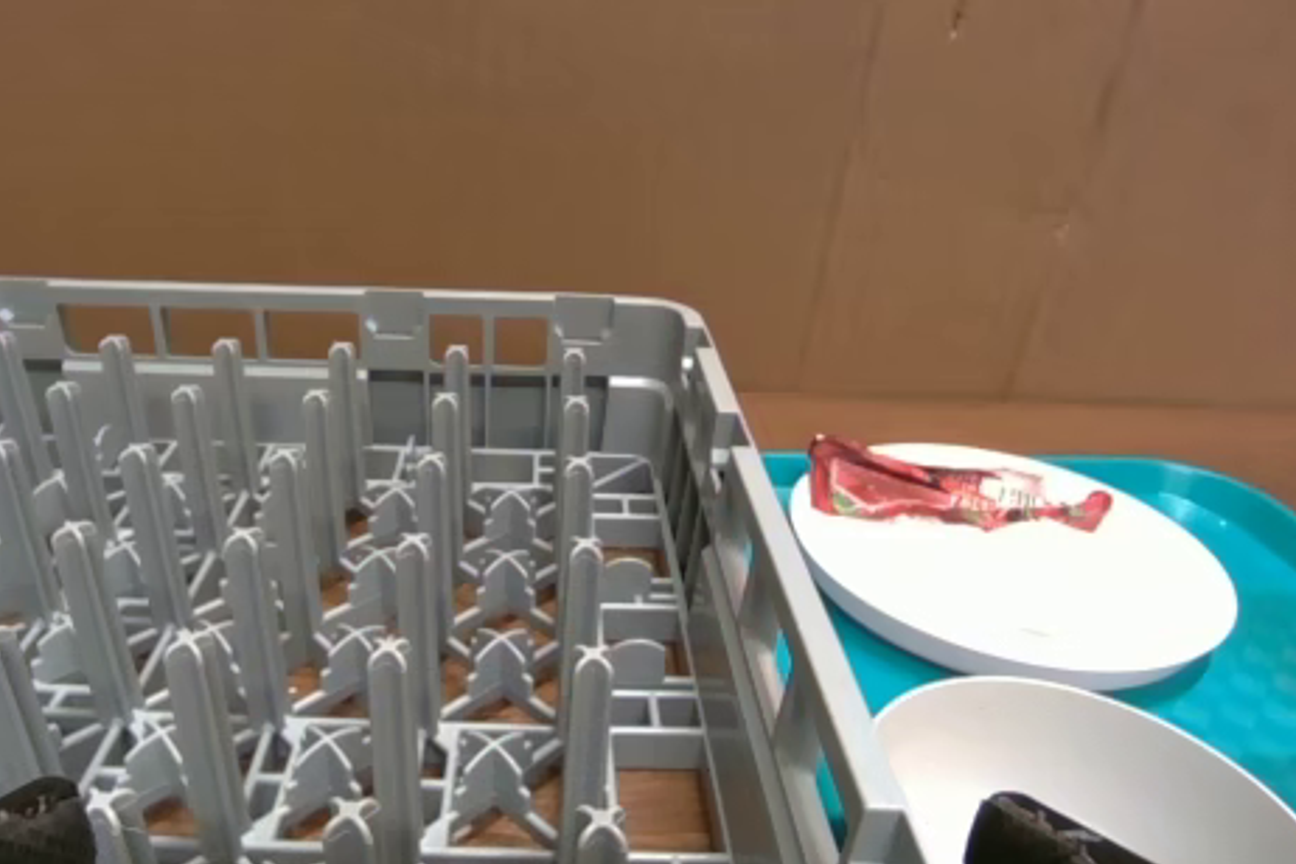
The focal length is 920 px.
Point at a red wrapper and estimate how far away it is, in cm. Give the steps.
Location: (871, 486)
Edges: (810, 473), (1105, 515)
Span in pixels = sqrt((1105 - 810)^2 + (515 - 473)^2) = 298 px
Physical span ≈ 14.0 cm
Distance from the camera = focal length * physical span / span in pixels = 920 * 14.0 / 298 = 43.2 cm
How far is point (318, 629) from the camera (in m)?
0.359
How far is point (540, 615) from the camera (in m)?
0.371
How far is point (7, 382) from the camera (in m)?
0.432
